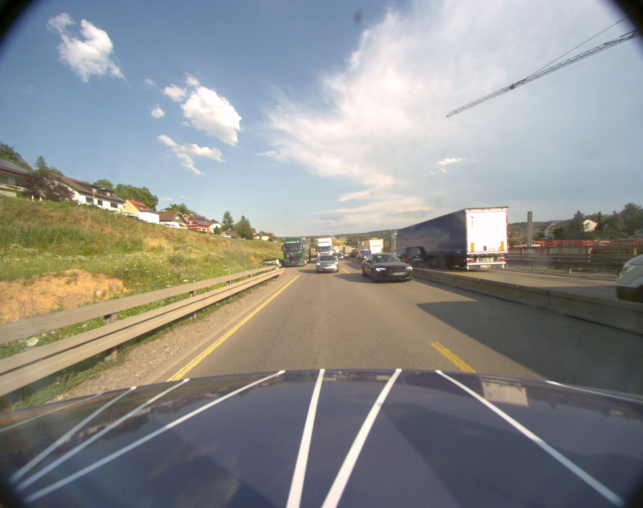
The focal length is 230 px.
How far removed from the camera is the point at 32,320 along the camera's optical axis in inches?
230

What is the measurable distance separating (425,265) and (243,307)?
42.1 feet

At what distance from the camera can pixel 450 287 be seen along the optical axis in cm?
917

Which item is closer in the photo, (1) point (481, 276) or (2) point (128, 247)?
(1) point (481, 276)

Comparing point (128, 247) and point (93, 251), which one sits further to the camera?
point (128, 247)

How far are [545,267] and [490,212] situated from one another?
17.0ft

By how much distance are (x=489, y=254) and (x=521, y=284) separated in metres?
4.23

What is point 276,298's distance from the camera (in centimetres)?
866

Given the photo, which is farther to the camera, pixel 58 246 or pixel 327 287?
pixel 58 246

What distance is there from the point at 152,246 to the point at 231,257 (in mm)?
11929

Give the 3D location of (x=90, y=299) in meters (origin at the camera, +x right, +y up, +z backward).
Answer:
(-7.77, -1.43, -7.55)

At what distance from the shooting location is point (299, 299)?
831 cm

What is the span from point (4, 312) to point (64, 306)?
1147 millimetres

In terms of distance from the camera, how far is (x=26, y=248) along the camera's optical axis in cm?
1529

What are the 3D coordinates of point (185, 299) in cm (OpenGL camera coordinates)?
(-292, -92, -480)

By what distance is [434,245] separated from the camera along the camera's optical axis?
59.1 ft

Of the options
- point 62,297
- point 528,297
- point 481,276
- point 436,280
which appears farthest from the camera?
point 481,276

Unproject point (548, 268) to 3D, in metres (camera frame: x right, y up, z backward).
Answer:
(14.05, -0.71, -14.06)

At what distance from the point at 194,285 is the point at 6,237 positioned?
14596mm

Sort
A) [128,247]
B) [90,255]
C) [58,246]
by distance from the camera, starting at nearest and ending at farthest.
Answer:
[58,246], [90,255], [128,247]

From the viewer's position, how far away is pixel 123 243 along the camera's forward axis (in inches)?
932

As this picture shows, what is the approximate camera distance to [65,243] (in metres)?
17.5

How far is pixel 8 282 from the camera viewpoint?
6.57 metres
